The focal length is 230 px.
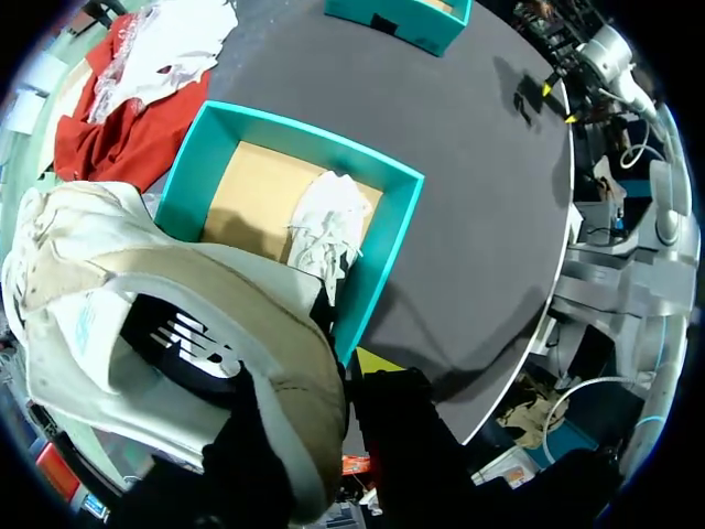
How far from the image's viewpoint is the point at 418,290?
43.2 cm

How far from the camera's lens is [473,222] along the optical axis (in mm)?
428

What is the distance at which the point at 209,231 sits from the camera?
0.357m

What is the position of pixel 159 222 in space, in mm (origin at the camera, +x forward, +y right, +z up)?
(224, -230, 50)

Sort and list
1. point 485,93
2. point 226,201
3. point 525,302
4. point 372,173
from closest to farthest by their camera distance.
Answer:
1. point 372,173
2. point 226,201
3. point 485,93
4. point 525,302

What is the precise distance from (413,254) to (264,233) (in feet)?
0.875

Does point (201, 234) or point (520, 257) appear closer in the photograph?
point (201, 234)

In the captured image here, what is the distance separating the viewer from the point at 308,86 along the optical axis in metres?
0.347

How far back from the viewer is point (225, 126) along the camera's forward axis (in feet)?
0.901

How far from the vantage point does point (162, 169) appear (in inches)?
12.86

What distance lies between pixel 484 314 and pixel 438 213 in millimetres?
268

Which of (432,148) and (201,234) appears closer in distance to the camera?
(201,234)

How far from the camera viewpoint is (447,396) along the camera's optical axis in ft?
1.612

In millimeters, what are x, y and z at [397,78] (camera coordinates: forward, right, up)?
(364, 114, 380)

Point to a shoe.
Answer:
(166, 299)

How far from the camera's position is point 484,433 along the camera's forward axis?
78.6cm

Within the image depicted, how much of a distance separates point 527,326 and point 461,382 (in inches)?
10.43

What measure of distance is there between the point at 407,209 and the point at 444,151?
0.246m
